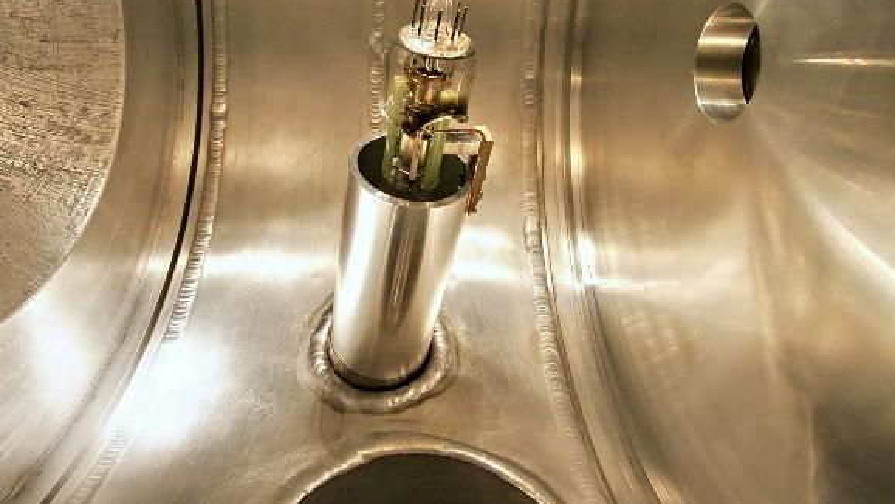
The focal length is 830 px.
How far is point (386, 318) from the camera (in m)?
0.29
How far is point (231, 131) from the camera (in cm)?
37.7
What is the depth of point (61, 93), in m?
0.30
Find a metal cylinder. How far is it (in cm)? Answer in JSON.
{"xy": [392, 269], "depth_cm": 27.9}
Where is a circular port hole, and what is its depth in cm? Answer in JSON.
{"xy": [726, 62], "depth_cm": 28.1}
